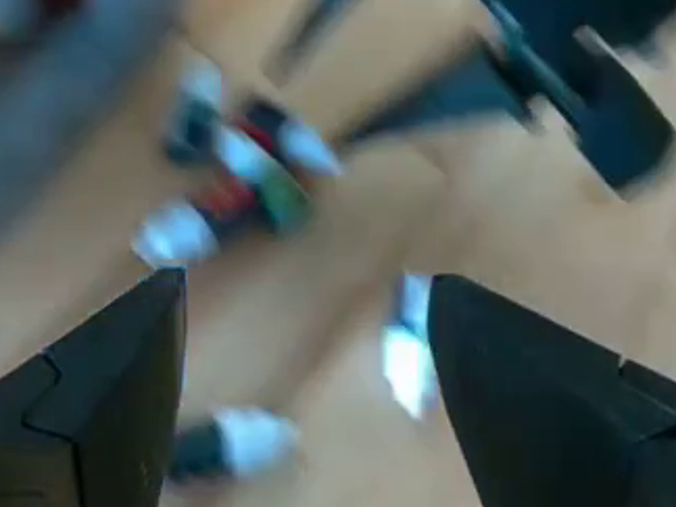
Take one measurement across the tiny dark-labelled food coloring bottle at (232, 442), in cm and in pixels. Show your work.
Real size ≈ 2.1 cm
Opposite edges: (230, 409), (235, 475)
Apparent size = √((235 - 230)² + (475 - 409)²) = 66 px
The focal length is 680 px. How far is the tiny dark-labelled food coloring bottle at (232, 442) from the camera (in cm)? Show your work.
Depth = focal length × real size / apparent size = 680 × 2.1 / 66 = 21.6 cm
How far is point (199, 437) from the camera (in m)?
0.23
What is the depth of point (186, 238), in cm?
25.1
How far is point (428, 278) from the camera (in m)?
0.28
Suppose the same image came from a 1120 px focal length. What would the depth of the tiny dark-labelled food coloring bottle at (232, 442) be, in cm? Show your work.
Depth = focal length × real size / apparent size = 1120 × 2.1 / 66 = 35.6 cm
